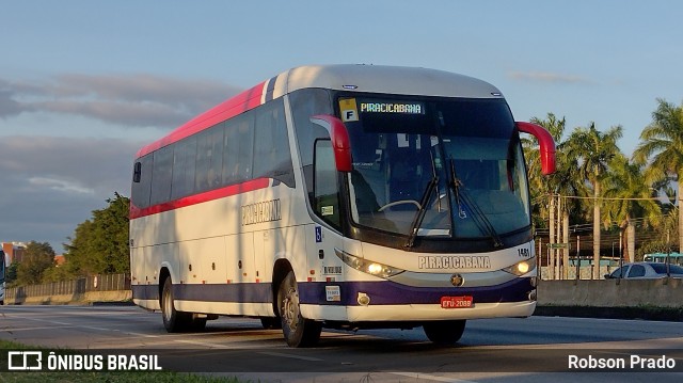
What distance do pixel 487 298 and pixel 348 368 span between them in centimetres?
234

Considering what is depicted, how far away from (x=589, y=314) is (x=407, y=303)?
15388 mm

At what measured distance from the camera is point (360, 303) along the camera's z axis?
46.7ft

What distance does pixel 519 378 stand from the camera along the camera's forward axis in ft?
37.5

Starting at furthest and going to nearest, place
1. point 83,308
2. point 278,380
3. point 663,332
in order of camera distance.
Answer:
point 83,308 → point 663,332 → point 278,380

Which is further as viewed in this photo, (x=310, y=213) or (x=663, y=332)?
(x=663, y=332)

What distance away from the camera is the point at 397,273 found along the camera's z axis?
1417 centimetres

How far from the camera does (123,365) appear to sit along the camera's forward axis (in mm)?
13375

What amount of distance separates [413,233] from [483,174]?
4.39 feet

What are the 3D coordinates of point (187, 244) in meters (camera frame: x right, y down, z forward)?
(-2.75, 0.95, 21.03)

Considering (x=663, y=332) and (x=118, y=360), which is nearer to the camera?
(x=118, y=360)

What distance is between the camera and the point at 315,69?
1567cm

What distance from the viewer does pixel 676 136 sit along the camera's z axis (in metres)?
76.1

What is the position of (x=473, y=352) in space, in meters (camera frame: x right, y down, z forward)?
(1.64, 2.00, 14.64)

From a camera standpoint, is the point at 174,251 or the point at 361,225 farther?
the point at 174,251

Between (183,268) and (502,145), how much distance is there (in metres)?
8.14

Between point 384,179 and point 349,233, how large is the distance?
785 millimetres

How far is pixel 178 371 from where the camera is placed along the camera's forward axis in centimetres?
1256

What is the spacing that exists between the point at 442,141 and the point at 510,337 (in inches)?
161

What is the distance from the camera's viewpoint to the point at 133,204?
1000 inches

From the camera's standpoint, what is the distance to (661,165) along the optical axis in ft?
251

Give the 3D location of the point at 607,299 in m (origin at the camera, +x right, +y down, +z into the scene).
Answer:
(6.69, 2.71, 29.59)

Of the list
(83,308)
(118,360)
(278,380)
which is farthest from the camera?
(83,308)
